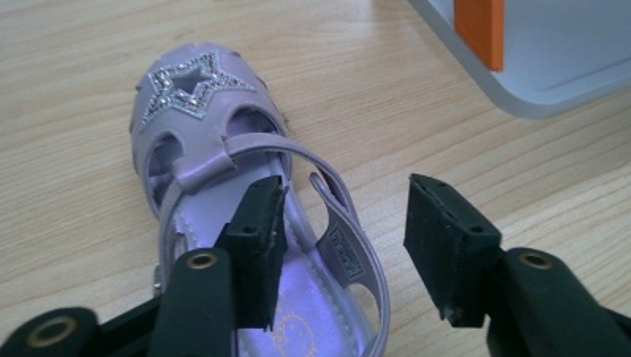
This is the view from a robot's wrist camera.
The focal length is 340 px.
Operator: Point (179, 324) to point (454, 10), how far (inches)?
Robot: Approx. 8.5 in.
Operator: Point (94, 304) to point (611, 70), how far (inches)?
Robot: Approx. 11.4 in.
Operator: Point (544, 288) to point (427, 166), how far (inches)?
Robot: Approx. 4.8 in.
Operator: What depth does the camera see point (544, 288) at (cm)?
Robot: Approx. 5.9 cm.
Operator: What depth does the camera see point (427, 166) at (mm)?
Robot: Approx. 177 mm.
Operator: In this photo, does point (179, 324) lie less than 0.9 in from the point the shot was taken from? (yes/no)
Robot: No.
